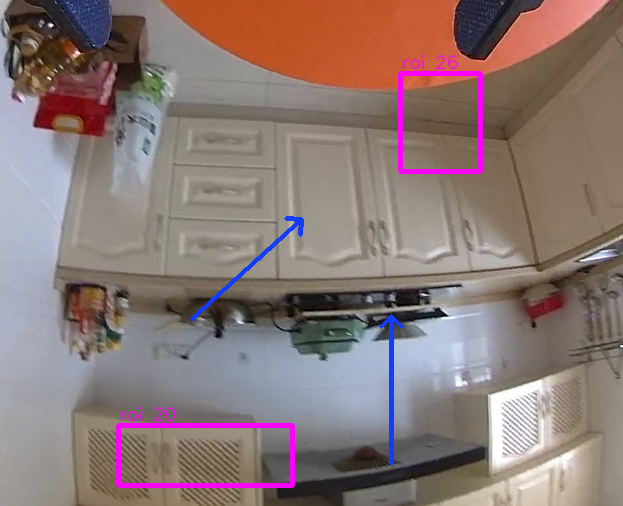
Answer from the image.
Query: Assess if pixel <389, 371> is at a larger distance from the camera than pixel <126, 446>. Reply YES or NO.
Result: YES
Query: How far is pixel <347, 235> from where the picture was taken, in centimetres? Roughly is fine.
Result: 179 centimeters
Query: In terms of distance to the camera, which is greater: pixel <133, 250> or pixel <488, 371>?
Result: pixel <488, 371>
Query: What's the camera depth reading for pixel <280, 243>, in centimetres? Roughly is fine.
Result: 171 centimeters
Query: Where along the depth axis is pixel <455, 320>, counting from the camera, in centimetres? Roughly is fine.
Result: 246 centimeters
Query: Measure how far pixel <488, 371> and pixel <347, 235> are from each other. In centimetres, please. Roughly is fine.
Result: 141 centimeters
